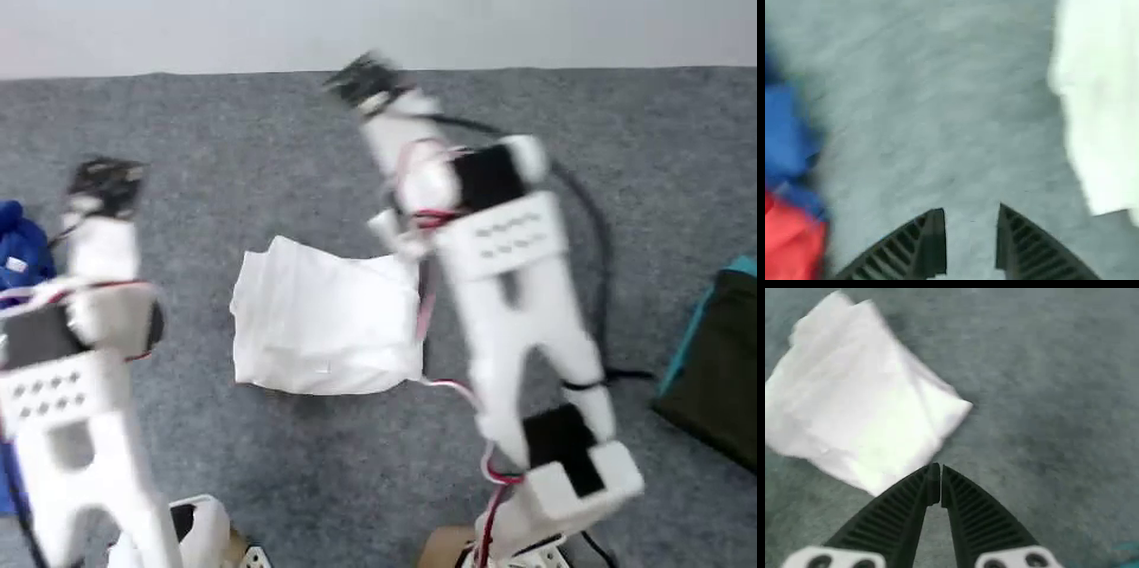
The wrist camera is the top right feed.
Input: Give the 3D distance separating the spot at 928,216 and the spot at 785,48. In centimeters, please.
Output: roughly 21.7 centimeters
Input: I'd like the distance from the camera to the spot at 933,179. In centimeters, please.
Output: It's roughly 26.5 centimeters from the lens.
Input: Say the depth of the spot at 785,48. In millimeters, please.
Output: Approximately 294 millimeters.
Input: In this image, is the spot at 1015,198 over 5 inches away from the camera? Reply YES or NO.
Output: YES
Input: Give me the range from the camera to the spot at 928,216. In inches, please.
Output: Its depth is about 4.9 inches.
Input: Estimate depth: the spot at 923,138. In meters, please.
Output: Around 0.268 meters.
